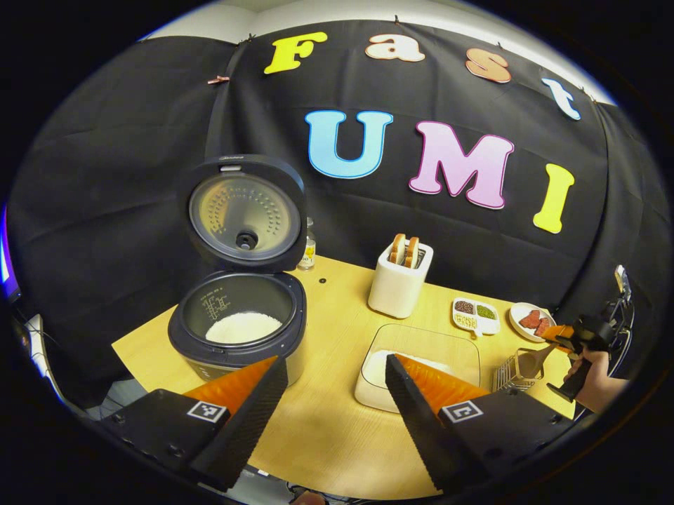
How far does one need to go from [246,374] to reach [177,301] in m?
1.054

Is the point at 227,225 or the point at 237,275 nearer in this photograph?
the point at 227,225

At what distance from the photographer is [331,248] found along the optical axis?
89.3cm

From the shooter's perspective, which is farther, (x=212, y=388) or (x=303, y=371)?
(x=303, y=371)

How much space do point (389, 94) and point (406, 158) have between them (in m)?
0.300

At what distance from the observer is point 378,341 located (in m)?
0.450

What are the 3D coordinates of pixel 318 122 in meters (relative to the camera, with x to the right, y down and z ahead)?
(-0.071, -0.573, 0.733)

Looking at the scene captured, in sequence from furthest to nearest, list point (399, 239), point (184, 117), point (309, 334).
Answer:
1. point (184, 117)
2. point (399, 239)
3. point (309, 334)

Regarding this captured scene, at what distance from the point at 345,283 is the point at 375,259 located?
0.662 feet

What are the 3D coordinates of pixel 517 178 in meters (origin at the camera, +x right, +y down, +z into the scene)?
(0.642, -0.305, 0.566)

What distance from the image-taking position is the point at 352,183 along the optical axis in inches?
30.92

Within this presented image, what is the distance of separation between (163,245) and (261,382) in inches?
38.45

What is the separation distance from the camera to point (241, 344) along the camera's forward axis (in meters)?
0.266

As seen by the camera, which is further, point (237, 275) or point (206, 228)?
point (237, 275)

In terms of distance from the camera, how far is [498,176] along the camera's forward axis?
59.2 cm

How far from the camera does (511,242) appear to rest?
65.3 cm

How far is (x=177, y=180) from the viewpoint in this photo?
75.2cm

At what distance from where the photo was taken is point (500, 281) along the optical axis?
2.336ft

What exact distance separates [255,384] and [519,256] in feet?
3.064

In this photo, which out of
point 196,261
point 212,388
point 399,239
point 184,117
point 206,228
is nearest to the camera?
point 212,388

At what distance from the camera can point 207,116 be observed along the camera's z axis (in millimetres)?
753

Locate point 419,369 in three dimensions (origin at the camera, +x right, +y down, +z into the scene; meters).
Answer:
(0.049, 0.079, 0.111)

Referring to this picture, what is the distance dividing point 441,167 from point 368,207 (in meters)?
0.315
